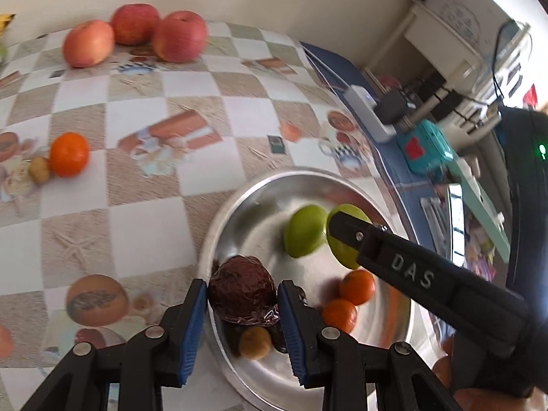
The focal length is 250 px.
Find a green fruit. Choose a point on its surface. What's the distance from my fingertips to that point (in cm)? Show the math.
Where the fingertips would meet: at (239, 285), depth ≈ 13.1 cm
Green fruit: at (305, 226), depth ≈ 20.3 cm
Forward = object depth - fingertip depth = 20.3 - 13.1 = 7.2 cm
Right of the fingertips ≈ 5.6 cm
Down from the fingertips ≈ -3.0 cm
Total distance = √(forward² + right² + down²) = √(7.2² + 5.6² + (-3.0)²) = 9.6 cm
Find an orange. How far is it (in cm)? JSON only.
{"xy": [69, 150], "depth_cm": 16.0}
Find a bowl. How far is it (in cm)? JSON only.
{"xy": [247, 225], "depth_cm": 21.0}
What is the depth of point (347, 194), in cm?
24.2
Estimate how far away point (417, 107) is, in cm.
43.0
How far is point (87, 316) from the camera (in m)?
0.148
